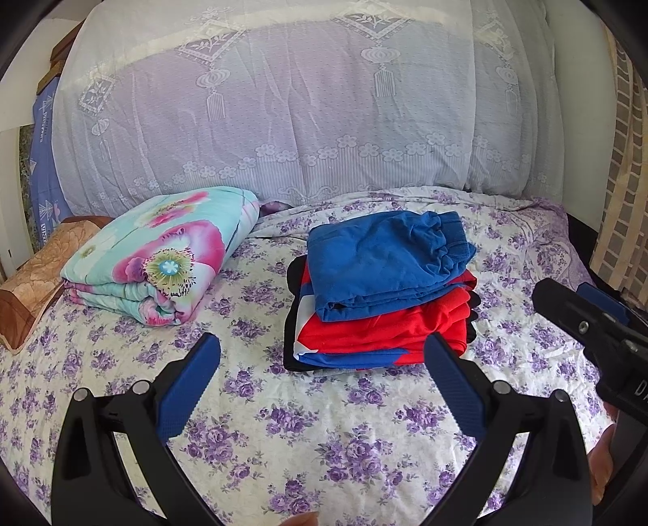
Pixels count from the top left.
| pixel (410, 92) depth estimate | 479 millimeters |
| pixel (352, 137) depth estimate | 567 millimeters |
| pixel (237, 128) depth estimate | 565 millimeters |
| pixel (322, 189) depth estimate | 652 millimeters |
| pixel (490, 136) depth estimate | 491 millimeters |
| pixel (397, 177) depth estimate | 588 millimeters |
